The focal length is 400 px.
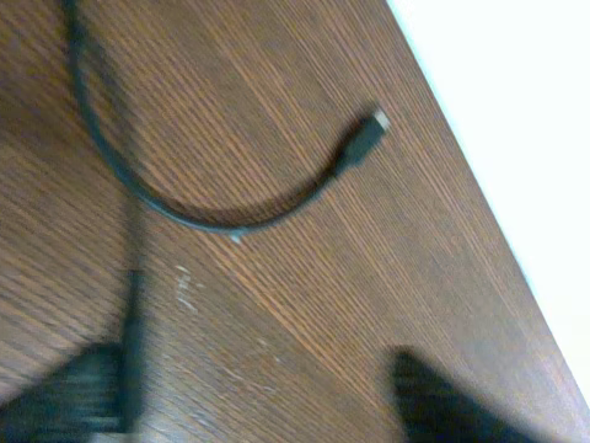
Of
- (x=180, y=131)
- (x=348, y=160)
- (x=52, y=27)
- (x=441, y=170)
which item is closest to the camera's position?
(x=52, y=27)

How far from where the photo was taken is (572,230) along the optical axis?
26.3 cm

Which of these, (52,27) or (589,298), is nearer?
(52,27)

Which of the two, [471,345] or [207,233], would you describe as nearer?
[207,233]

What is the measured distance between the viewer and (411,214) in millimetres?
235

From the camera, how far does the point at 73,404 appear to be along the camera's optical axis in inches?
2.63

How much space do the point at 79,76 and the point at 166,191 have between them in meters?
0.048

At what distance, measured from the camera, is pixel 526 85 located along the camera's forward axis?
203mm

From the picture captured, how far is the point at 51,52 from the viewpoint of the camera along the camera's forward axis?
11.9 centimetres

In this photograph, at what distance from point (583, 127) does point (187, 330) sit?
20.7 centimetres

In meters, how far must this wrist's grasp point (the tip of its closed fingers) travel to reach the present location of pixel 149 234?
0.074

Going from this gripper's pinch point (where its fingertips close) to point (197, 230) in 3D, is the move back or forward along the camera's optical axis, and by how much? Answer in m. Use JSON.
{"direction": "forward", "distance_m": 0.063}

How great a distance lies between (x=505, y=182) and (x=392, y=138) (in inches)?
3.75

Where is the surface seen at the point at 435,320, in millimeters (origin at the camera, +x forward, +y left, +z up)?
(264, -89, -63)

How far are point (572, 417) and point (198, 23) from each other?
50.4cm

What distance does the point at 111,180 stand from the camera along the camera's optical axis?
13.5 centimetres

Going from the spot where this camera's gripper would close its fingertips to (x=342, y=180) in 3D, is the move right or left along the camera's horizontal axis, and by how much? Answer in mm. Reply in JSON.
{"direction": "right", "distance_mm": 33}

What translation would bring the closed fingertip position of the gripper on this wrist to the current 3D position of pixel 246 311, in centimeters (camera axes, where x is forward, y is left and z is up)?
(8.2, 1.2, -0.6)

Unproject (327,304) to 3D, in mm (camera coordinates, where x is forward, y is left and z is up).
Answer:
(205, -16, -42)

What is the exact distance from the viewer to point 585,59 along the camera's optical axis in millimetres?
178

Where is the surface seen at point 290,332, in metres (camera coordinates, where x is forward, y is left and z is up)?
(0.194, 0.003, -0.054)

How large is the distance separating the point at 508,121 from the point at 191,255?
183 millimetres

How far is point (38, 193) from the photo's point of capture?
0.400 feet

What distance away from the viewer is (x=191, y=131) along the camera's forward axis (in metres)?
0.151

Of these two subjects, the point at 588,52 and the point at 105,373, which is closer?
the point at 105,373

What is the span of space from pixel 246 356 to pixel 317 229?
68mm

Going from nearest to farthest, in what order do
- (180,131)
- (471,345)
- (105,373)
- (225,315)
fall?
(105,373) < (180,131) < (225,315) < (471,345)
